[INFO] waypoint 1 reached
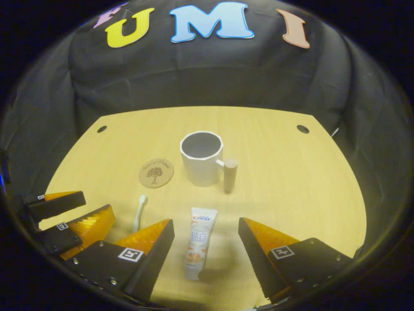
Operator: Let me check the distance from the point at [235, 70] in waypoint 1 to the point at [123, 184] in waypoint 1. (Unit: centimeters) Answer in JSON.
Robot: {"answer_cm": 62.4}
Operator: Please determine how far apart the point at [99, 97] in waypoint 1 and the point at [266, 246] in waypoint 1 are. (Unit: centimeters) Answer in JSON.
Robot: {"answer_cm": 99.0}
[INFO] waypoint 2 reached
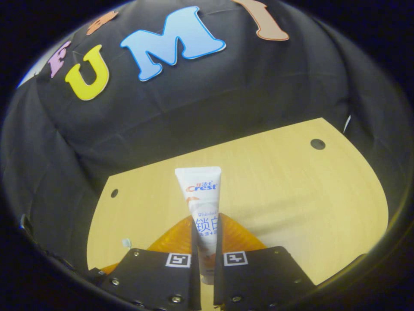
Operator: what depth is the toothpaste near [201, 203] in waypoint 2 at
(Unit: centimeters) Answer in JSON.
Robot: {"answer_cm": 10.9}
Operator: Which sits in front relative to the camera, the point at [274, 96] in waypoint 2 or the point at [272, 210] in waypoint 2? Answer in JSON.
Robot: {"answer": "point at [272, 210] in waypoint 2"}
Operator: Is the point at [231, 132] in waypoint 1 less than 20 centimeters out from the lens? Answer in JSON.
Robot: {"answer": false}
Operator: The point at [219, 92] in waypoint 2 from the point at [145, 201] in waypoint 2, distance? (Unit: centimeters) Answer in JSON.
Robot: {"answer_cm": 49.9}
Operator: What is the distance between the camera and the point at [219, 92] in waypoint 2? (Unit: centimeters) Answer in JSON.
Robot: {"answer_cm": 46.0}
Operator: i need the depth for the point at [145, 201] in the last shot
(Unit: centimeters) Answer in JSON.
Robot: {"answer_cm": 39.2}
